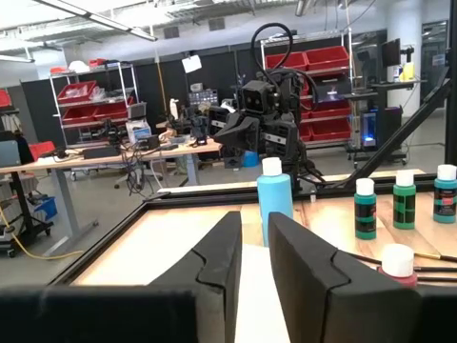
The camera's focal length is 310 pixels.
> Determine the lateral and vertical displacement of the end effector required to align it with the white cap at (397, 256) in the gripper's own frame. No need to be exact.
Move the gripper 16 centimetres right and 12 centimetres down.
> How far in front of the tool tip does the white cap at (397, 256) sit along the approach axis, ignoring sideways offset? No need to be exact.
16 centimetres ahead.
